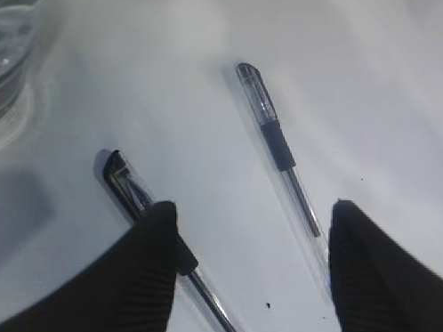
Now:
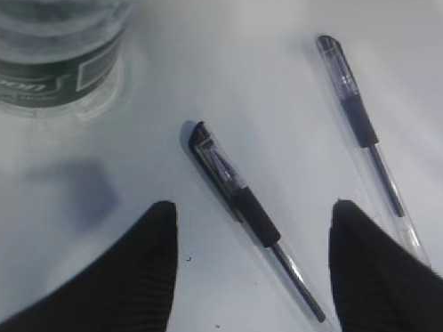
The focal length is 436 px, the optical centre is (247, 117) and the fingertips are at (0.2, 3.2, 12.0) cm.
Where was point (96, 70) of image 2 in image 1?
out of view
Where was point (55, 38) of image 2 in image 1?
out of view
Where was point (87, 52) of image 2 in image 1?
out of view
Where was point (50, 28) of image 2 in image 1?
out of view
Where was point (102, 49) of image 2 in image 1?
out of view
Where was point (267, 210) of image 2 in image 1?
[184, 236]
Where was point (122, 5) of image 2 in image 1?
[21, 34]
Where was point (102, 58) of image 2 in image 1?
[0, 90]
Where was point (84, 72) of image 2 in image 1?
out of view
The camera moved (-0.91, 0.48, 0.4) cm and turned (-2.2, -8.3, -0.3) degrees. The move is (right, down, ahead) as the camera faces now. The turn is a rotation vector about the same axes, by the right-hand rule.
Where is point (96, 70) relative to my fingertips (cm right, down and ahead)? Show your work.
Same point in image 1: out of view, so can't triangulate
Depth by eye ≈ 14.7 cm
Right of the camera = (x - centre x) × depth / focal length = (96 - 247) × 14.7 / 436 = -5.1 cm
Down from the camera = (y - centre y) × depth / focal length = (70 - 117) × 14.7 / 436 = -1.6 cm
Offset = (right, down, depth) - fingertips = (-5.1, -1.6, 14.7) - (0.2, 3.2, 12.0) = (-5.3, -4.8, 2.7) cm
Between the fingers? no
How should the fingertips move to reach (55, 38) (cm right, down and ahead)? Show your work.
Same point in image 1: out of view, so can't triangulate
Depth by eye ≈ 10.7 cm
Right of the camera = (x - centre x) × depth / focal length = (55 - 247) × 10.7 / 436 = -4.7 cm
Down from the camera = (y - centre y) × depth / focal length = (38 - 117) × 10.7 / 436 = -1.9 cm
Offset = (right, down, depth) - fingertips = (-4.7, -1.9, 10.7) - (0.2, 3.2, 12.0) = (-4.9, -5.1, -1.3) cm
Between the fingers? no
